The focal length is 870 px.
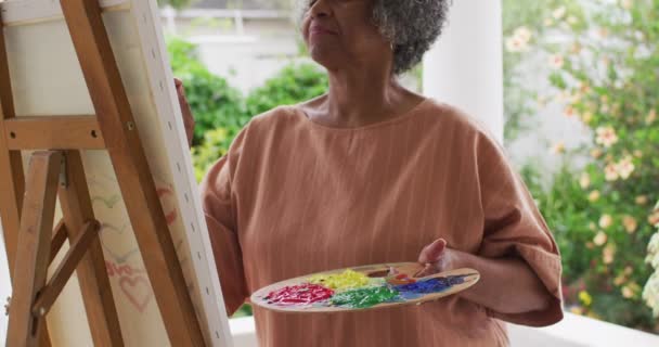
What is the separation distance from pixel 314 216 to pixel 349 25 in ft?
1.34

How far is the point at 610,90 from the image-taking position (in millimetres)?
4266

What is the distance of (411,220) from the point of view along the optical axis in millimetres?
1757

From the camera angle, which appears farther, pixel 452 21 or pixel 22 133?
pixel 452 21

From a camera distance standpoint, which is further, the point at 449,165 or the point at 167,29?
the point at 167,29

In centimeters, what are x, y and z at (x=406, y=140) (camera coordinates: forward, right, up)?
(185, 16, 7)

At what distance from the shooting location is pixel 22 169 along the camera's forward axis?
1517 millimetres

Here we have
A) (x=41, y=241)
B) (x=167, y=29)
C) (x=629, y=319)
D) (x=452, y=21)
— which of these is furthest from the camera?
(x=167, y=29)

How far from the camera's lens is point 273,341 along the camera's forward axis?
1.88 metres

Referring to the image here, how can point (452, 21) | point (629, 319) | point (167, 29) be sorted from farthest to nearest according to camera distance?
1. point (167, 29)
2. point (629, 319)
3. point (452, 21)

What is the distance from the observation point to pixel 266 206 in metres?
1.88

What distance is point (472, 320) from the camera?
5.94 ft

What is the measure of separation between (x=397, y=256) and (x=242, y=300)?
0.44 meters

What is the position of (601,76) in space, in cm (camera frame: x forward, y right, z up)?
(435, 136, 49)

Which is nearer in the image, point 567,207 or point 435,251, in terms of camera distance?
point 435,251

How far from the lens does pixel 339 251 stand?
1774 mm

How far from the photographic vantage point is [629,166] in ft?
13.4

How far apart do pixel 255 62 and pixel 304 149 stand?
3.97 m

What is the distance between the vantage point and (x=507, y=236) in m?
1.76

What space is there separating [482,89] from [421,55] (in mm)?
1194

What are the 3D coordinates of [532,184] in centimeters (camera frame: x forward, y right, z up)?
(476, 111, -6)

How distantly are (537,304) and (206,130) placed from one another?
3.42 meters

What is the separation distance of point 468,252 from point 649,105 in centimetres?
270
